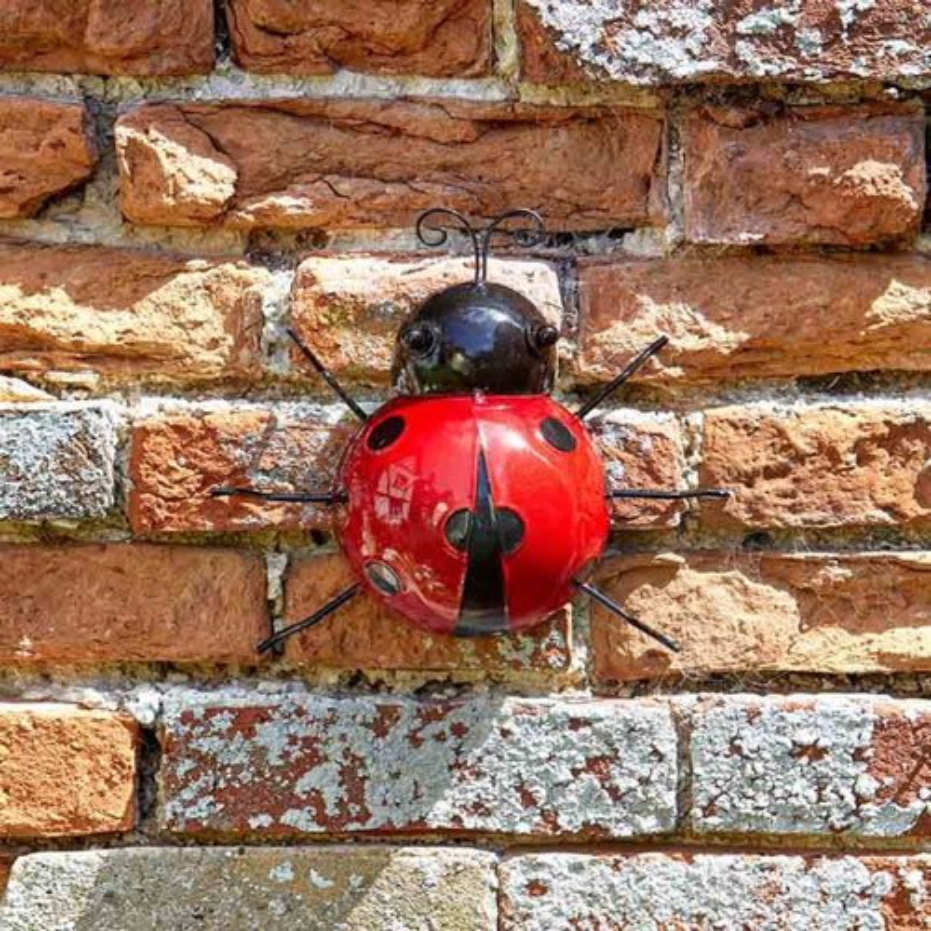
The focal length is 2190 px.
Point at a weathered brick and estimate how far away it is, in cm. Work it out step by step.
Pixel: (384, 162)
Edge pixels: (120, 162), (656, 159)
Span in pixels = sqrt((656 - 120)^2 + (162 - 159)^2) = 536 px
Actual span: about 22.8 cm
Distance = focal length * actual span / span in pixels = 2190 * 22.8 / 536 = 93.2 cm
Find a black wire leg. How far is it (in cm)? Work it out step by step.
Pixel: (280, 496)
Edge pixels: (211, 490), (345, 499)
Span in pixels = sqrt((345 - 211)^2 + (499 - 490)^2) = 134 px
Actual span: about 5.5 cm
Distance = focal length * actual span / span in pixels = 2190 * 5.5 / 134 = 89.9 cm
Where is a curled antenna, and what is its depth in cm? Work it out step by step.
Pixel: (483, 233)
Edge pixels: (418, 231), (544, 235)
Span in pixels = sqrt((544 - 418)^2 + (235 - 231)^2) = 126 px
Actual span: about 5.4 cm
Distance = focal length * actual span / span in pixels = 2190 * 5.4 / 126 = 93.9 cm
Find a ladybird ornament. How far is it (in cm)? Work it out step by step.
Pixel: (473, 466)
Edge pixels: (458, 634), (499, 216)
Span in pixels = sqrt((499 - 458)^2 + (634 - 216)^2) = 420 px
Actual span: about 16.5 cm
Distance = focal length * actual span / span in pixels = 2190 * 16.5 / 420 = 86.0 cm
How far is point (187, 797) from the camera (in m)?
0.923
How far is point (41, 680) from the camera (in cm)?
93.7
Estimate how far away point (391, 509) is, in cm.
85.4
